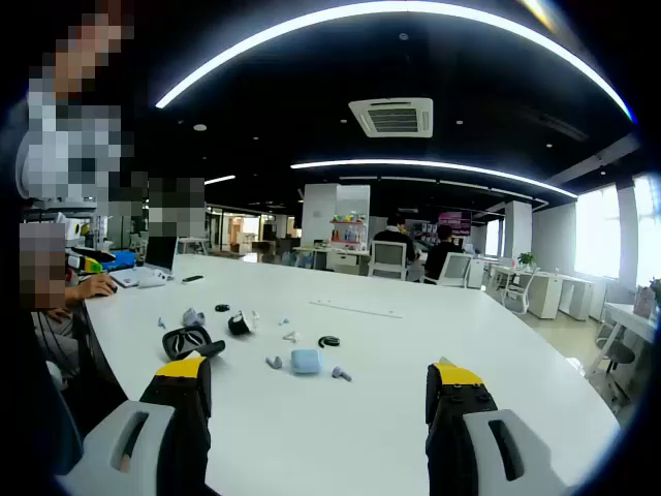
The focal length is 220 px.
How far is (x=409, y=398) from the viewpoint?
0.796 ft

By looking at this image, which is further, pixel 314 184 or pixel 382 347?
pixel 314 184

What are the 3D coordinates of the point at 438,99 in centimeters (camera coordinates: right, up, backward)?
(126.0, 176.2, -162.4)

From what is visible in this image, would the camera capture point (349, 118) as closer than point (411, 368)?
No

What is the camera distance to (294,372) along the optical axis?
30.7cm

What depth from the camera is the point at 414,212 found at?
19.490ft

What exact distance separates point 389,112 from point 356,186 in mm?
2361

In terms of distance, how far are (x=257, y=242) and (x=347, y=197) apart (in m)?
2.63

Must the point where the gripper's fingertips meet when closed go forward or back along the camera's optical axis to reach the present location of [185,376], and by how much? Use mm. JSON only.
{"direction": "back", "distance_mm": 50}

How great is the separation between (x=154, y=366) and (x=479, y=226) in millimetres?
7171

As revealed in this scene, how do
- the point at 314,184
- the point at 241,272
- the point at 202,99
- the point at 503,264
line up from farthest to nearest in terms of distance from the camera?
the point at 314,184
the point at 503,264
the point at 202,99
the point at 241,272

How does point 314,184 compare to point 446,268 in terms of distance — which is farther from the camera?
point 314,184

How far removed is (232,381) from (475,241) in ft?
22.66

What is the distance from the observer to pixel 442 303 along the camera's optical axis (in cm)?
71.8

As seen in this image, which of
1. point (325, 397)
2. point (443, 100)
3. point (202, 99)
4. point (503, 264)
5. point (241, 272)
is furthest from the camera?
point (503, 264)

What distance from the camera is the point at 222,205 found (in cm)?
544.9

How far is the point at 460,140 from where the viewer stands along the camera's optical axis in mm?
2350

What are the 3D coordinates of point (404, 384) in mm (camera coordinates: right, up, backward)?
(124, -186, -275)

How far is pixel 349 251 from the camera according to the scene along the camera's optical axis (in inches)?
134.20

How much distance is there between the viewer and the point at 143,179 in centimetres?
368.4

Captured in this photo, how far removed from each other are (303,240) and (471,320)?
5.34 meters

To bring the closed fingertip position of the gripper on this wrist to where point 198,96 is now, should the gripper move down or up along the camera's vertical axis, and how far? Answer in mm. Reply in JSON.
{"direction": "up", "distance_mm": 2067}

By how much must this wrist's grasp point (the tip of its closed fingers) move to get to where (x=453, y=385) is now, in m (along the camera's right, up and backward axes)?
(0.048, -0.001, 0.054)

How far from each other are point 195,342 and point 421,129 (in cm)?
298.5

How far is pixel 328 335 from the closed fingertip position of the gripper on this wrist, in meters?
0.34

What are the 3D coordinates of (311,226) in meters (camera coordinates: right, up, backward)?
(-0.286, 0.912, -5.634)

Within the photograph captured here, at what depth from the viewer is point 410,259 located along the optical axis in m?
2.73
